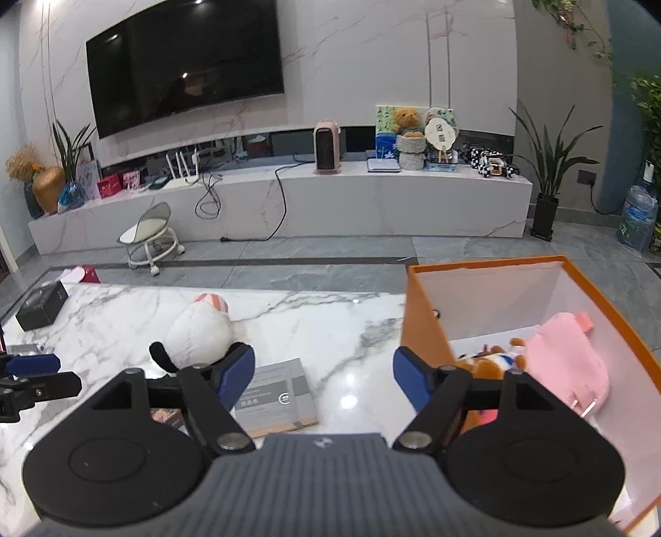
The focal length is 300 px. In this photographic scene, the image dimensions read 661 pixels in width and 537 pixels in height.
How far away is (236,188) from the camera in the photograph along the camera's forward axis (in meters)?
1.38

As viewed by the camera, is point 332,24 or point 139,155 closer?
point 332,24

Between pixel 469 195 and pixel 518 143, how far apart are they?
51.7cm

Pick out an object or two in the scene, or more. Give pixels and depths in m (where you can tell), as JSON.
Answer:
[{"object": "black box", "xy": [41, 305]}, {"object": "small stool", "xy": [151, 235], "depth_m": 1.289}, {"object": "pink plush", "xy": [566, 364], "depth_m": 0.238}]

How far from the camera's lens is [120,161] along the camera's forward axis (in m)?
1.58

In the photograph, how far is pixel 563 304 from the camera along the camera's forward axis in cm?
29.6

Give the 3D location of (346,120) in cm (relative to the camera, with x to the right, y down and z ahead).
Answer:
(10.7, -78.1, 139.7)

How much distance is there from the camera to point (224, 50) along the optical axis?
1123 millimetres

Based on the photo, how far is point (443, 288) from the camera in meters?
0.31

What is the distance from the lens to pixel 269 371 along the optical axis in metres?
0.32

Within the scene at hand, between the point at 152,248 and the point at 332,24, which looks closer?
the point at 332,24

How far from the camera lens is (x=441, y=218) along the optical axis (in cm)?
136.3

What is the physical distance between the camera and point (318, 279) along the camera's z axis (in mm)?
1207

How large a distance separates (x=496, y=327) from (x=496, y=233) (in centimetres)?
123.6

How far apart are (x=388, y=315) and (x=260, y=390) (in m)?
0.20

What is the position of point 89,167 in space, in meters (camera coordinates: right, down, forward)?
(-1.602, -0.758, 1.559)

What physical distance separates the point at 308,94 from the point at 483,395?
5.151 feet
